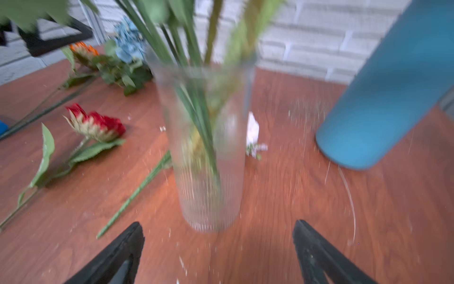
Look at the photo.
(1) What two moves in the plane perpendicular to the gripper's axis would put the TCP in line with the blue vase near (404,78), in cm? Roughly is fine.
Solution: Right: 21 centimeters, then up: 6 centimeters.
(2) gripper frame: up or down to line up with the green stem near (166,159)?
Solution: Down.
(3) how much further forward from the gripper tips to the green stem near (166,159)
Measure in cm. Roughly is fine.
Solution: ~15 centimeters.
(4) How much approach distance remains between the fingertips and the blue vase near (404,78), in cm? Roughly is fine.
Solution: ~13 centimeters.
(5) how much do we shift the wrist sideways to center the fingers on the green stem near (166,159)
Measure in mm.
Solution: Left: 78 millimeters.
